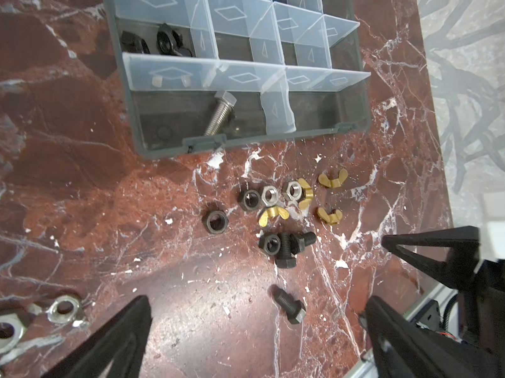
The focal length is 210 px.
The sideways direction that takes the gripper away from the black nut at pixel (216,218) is right.
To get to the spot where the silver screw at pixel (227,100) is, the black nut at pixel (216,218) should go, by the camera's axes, 1.3 cm to the right, 11.7 cm up and 1.0 cm back.
